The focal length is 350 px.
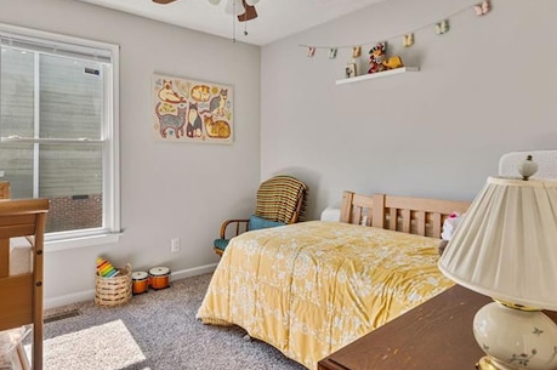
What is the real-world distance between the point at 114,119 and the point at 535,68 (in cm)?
298

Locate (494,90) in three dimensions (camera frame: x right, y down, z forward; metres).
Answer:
(1.37, -0.62, 2.38)

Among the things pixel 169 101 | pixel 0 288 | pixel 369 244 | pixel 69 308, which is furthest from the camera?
pixel 169 101

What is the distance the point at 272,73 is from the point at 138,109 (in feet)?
5.02

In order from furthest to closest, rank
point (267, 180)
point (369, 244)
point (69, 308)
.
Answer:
1. point (267, 180)
2. point (69, 308)
3. point (369, 244)

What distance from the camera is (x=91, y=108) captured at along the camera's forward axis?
2753mm

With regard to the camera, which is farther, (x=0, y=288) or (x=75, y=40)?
(x=75, y=40)

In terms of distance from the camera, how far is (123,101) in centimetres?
286

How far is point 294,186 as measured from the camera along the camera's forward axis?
3418 millimetres

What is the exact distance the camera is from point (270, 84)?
149 inches

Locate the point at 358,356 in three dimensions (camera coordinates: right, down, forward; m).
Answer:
(0.17, 0.37, 0.82)

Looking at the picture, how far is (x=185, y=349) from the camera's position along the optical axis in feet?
7.13

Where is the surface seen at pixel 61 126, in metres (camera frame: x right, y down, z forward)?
(-1.75, -0.47, 2.60)

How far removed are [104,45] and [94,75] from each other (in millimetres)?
270

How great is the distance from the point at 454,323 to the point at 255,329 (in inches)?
58.4

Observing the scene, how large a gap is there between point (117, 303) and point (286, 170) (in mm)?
2005

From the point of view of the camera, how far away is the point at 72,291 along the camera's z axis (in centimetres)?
271

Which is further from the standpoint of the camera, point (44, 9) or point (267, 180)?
point (267, 180)

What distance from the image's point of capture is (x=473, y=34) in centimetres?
242

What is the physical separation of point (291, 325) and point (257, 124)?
2.41 m

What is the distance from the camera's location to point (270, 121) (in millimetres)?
3839

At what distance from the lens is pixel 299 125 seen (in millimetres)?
3549
